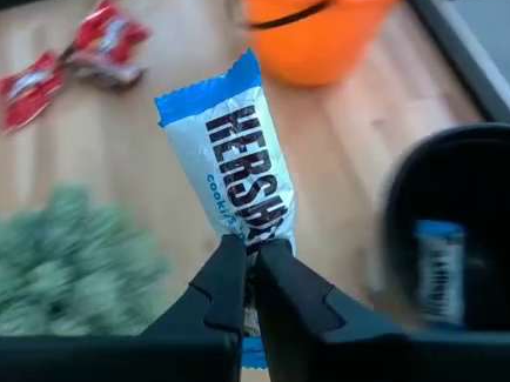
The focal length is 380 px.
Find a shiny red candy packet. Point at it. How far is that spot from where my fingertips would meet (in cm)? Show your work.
Where the fingertips would meet: at (258, 258), depth ≈ 10.9 cm
Shiny red candy packet: at (26, 89), depth ≈ 39.6 cm
Forward = object depth - fingertip depth = 39.6 - 10.9 = 28.7 cm
Right of the fingertips ≈ -21.4 cm
Down from the fingertips ≈ -12.6 cm
Total distance = √(forward² + right² + down²) = √(28.7² + (-21.4)² + (-12.6)²) = 38.0 cm
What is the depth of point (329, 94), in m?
0.387
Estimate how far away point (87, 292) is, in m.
0.197
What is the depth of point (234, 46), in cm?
42.2
